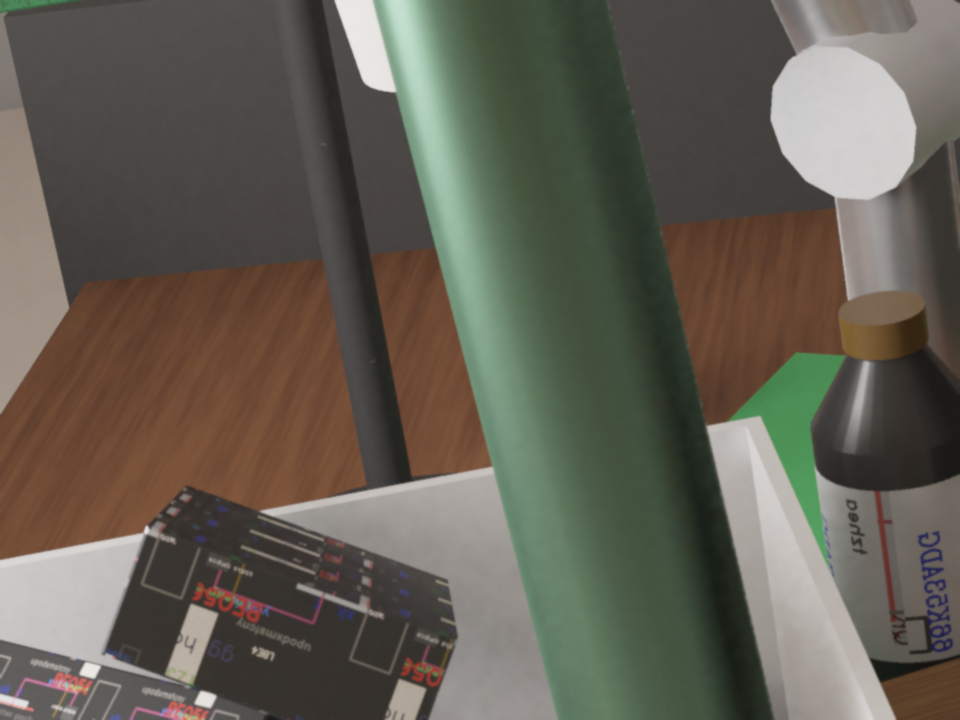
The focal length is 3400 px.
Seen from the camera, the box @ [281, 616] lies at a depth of 940 millimetres.
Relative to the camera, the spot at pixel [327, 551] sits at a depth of 1065 millimetres.
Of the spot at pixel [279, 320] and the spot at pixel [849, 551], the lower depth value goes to the spot at pixel [849, 551].
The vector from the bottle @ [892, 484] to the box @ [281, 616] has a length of 301 millimetres.
